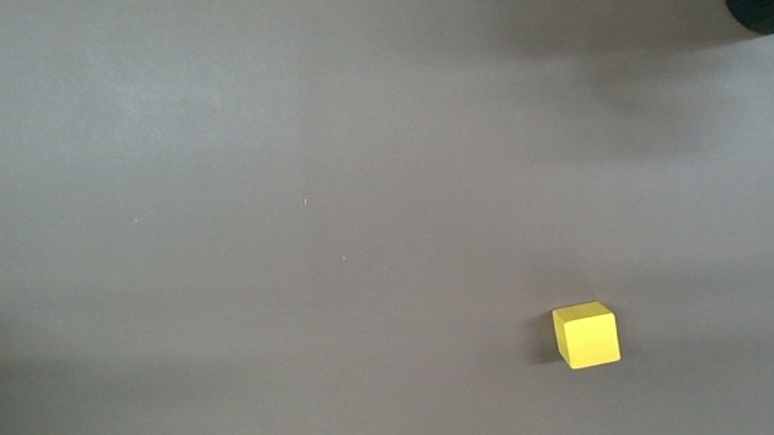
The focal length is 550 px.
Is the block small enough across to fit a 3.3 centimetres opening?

Nope

